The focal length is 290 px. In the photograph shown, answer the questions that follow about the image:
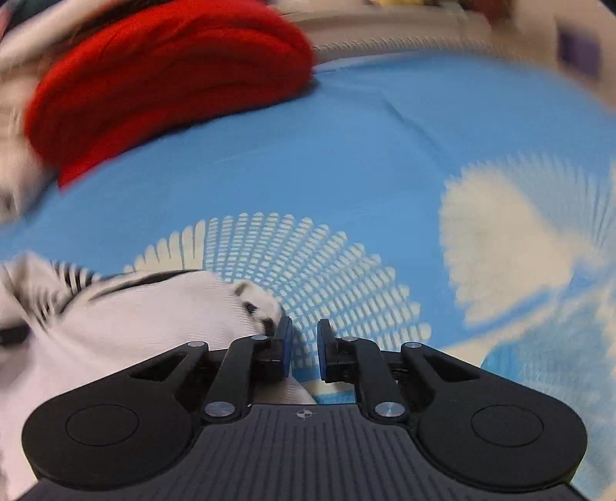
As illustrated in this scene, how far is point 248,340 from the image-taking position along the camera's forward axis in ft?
0.31

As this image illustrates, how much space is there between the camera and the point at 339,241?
0.22m

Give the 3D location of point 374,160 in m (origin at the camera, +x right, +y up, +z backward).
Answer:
(0.074, 0.108, -0.294)

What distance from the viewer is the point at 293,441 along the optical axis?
0.158ft

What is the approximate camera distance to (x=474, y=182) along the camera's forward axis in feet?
0.81

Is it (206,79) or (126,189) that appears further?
(206,79)

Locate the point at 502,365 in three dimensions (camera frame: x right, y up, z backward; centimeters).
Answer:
(11.9, -6.4, -13.6)

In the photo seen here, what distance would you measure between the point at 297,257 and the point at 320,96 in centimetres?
37.8

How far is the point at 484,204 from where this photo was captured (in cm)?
22.6

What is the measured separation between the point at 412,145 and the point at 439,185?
0.271ft

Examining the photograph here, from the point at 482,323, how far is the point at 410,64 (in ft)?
2.34

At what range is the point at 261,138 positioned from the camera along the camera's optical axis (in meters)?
0.37

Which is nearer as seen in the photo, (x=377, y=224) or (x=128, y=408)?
(x=128, y=408)

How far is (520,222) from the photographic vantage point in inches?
8.07

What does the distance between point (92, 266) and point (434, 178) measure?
36.6cm

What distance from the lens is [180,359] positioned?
83 mm

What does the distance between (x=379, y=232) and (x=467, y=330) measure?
103mm

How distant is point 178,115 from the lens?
45.4 cm

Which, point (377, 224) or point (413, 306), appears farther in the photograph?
point (377, 224)

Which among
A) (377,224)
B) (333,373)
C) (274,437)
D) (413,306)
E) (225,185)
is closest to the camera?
(274,437)

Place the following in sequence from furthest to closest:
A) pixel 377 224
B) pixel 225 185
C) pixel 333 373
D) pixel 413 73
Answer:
pixel 413 73, pixel 225 185, pixel 377 224, pixel 333 373

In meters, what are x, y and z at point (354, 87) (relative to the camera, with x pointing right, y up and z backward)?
(0.092, 0.329, -0.476)

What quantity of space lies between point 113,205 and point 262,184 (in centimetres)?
21.6
